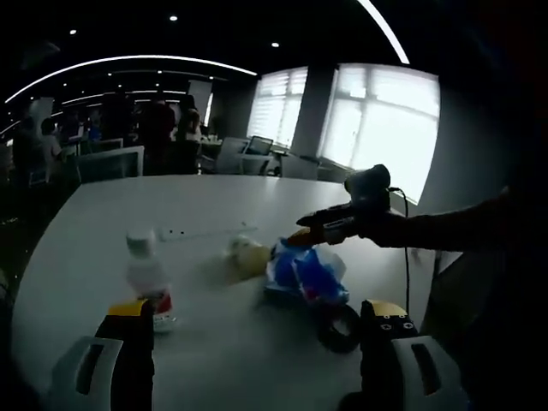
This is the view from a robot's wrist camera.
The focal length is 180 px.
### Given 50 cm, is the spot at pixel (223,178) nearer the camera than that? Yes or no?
No

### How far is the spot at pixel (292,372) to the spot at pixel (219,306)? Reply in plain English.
Taking depth into account, the spot at pixel (292,372) and the spot at pixel (219,306) are 177 mm apart.

